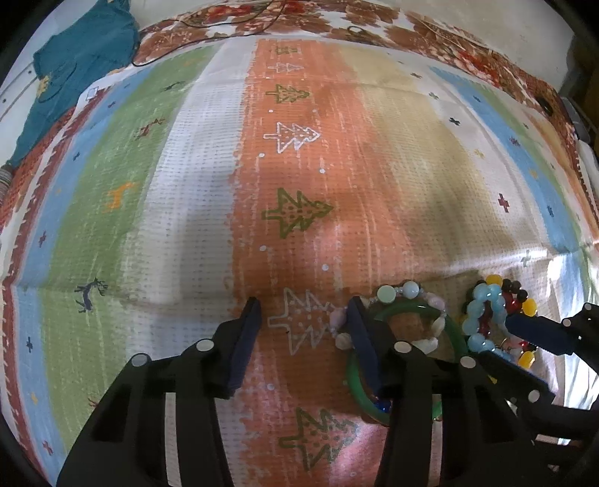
The camera sees the spot at pixel (340,429) at a depth of 90 millimeters.
The estimated depth of the spot at pixel (162,109) from the camera is 173 millimeters.
Comparing the spot at pixel (382,211) and the spot at pixel (280,318), the more distant object is the spot at pixel (382,211).
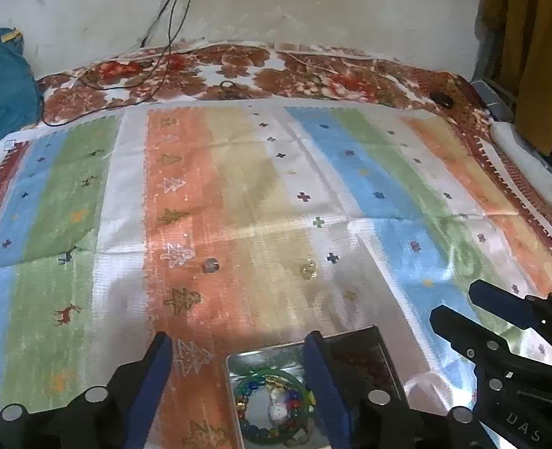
The camera sees the spot at pixel (263,249) at a depth of 365 millimeters.
The estimated depth of the spot at pixel (322,43) from the camera is 894 millimeters.
Comparing the spot at pixel (300,36) and the spot at pixel (366,175), the more distant object is the spot at pixel (300,36).
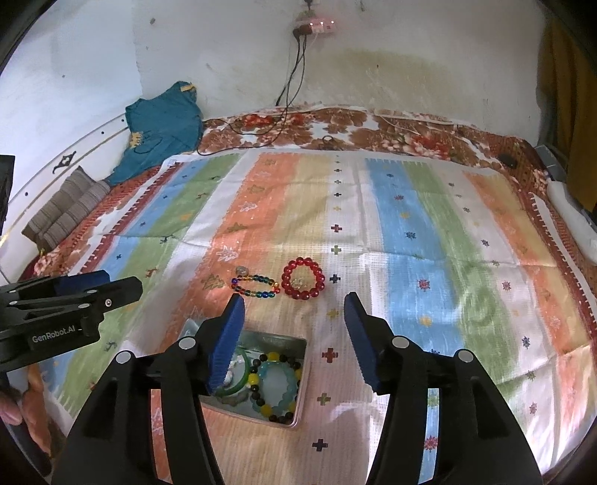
The camera sees the spot at pixel (490,175) at a depth of 539 millimeters.
The estimated depth of the spot at pixel (281,217) from the camera is 441 millimeters.
Comparing the spot at pixel (159,308) and the spot at pixel (129,259), the more distant object is the spot at pixel (129,259).
